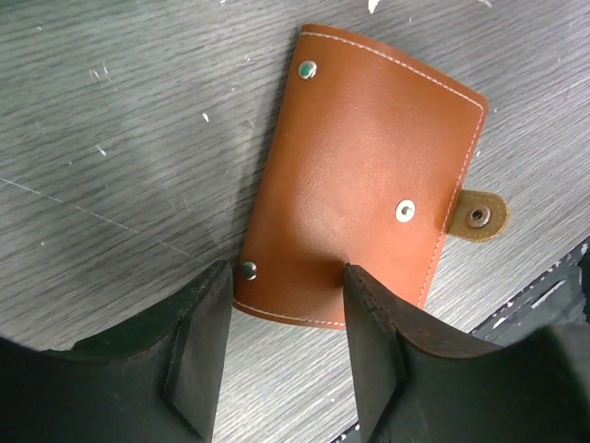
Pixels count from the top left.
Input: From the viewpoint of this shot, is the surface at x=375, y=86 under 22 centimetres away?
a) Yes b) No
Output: a
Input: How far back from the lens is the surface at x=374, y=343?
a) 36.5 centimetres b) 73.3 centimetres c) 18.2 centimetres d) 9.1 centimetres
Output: d
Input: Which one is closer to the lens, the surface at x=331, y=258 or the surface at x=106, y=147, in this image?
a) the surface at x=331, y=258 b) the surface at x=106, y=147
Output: b
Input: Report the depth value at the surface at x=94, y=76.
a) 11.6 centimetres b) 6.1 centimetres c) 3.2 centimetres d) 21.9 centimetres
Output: a
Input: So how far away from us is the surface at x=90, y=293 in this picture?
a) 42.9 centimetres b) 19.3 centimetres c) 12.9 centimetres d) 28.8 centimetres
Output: c
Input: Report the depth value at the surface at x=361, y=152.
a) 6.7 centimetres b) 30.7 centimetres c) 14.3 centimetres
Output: c
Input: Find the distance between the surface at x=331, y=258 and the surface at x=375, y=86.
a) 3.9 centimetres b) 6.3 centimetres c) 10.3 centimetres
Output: b
